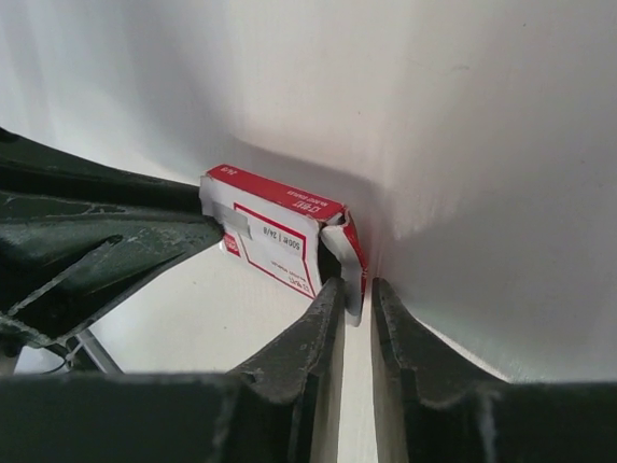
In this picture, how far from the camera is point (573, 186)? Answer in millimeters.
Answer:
Point (573, 186) sits about 94 millimeters away.
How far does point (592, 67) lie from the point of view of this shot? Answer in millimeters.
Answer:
Depth: 85 millimeters.
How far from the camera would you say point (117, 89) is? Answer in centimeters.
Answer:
Depth: 26 centimeters.
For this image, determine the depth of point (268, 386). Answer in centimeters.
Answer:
7 centimeters from the camera.
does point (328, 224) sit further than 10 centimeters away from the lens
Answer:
Yes.
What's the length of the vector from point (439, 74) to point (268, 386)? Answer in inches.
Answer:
Around 3 inches, point to point.
